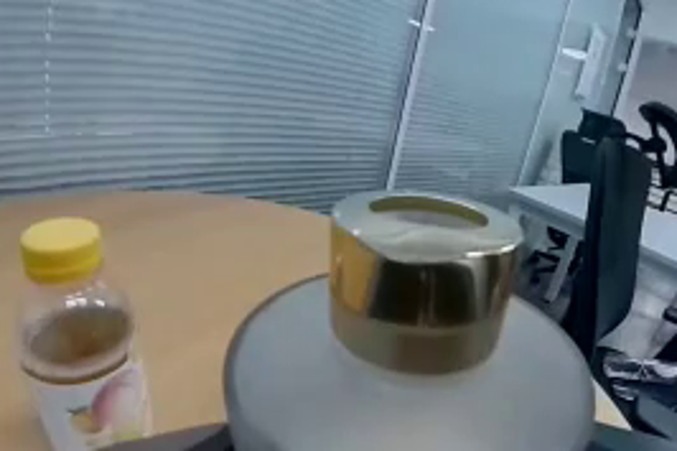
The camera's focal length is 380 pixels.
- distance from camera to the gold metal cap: 4.6 cm
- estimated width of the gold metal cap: 2.5 cm
